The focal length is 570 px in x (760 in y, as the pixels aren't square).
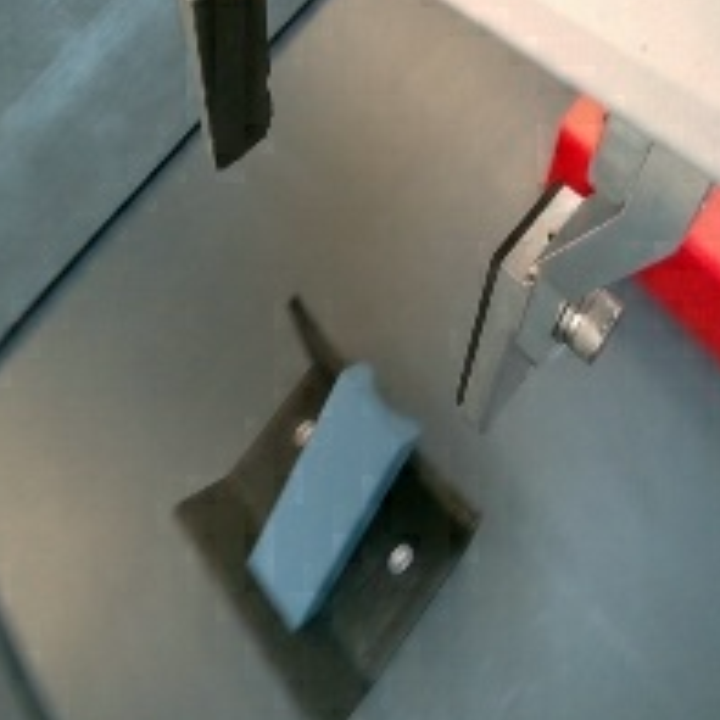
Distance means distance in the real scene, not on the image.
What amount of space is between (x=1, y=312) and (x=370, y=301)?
0.825ft

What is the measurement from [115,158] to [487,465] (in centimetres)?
29.3

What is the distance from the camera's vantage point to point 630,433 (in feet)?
1.067

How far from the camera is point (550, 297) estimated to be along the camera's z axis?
111 millimetres

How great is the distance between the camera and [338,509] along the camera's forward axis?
0.884 feet

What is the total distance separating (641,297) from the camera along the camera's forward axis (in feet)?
1.131

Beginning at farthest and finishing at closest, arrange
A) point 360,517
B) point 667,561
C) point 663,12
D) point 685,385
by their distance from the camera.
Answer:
point 685,385 → point 667,561 → point 360,517 → point 663,12

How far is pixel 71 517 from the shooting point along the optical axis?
1.127ft

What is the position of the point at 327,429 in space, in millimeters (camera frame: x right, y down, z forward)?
(-16, 25, 269)

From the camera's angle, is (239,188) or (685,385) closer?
(685,385)

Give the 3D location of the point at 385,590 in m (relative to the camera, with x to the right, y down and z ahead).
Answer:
(0.013, 0.093, 0.309)

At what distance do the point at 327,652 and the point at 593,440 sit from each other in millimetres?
170

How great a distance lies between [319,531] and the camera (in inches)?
10.88

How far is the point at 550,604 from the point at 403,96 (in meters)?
0.262

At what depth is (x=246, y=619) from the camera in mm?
282

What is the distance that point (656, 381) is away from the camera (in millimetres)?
331

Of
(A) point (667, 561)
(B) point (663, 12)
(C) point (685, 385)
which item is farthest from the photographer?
(C) point (685, 385)

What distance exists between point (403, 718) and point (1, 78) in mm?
381

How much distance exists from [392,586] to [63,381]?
0.238 meters

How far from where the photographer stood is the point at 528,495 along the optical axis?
32.1 centimetres

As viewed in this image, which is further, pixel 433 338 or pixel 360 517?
pixel 433 338

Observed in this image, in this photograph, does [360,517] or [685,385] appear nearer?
[360,517]

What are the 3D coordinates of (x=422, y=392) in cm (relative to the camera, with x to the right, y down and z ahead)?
(3.6, 1.5, 34.3)
